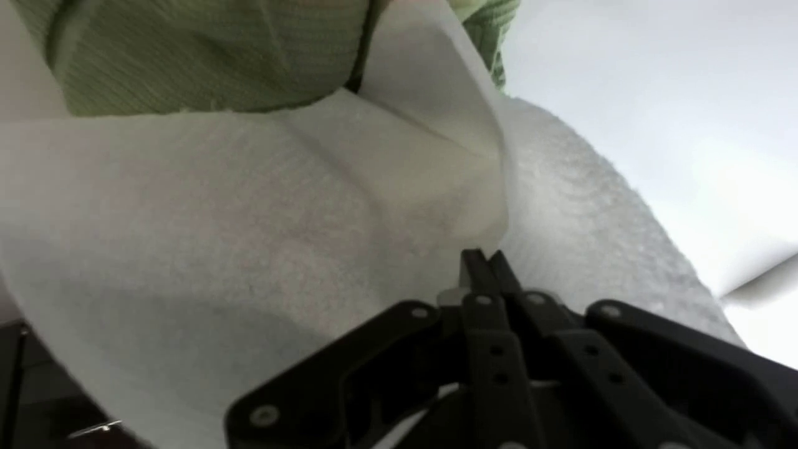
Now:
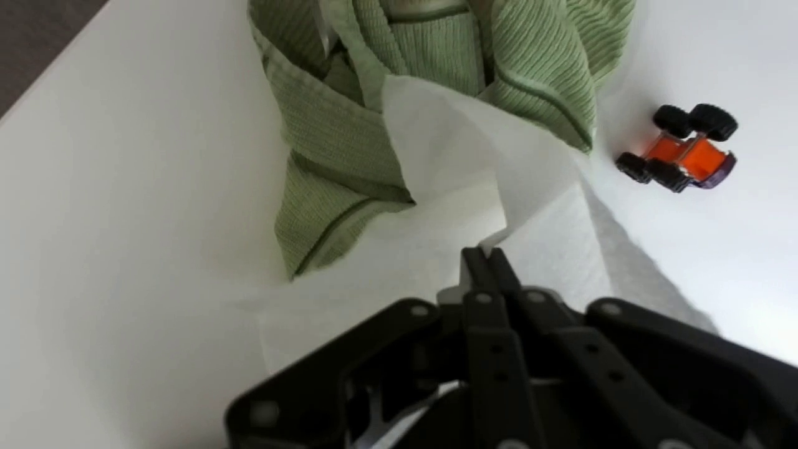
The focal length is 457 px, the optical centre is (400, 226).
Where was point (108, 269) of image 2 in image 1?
out of view
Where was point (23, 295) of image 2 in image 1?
out of view
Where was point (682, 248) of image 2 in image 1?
[675, 64]
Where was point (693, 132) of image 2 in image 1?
out of view
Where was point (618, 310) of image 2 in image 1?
on the gripper
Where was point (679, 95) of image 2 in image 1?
out of view
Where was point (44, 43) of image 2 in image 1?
out of view
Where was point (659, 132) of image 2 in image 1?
out of view
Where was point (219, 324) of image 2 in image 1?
out of view
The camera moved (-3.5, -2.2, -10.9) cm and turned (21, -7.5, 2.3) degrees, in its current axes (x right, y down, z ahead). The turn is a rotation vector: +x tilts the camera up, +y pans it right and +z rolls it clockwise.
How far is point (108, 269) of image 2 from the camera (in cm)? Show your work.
Match in image 1: out of view, so can't triangulate
Depth ≈ 30.2 cm
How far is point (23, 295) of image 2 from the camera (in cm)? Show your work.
Match in image 1: out of view, so can't triangulate
Depth ≈ 29.8 cm
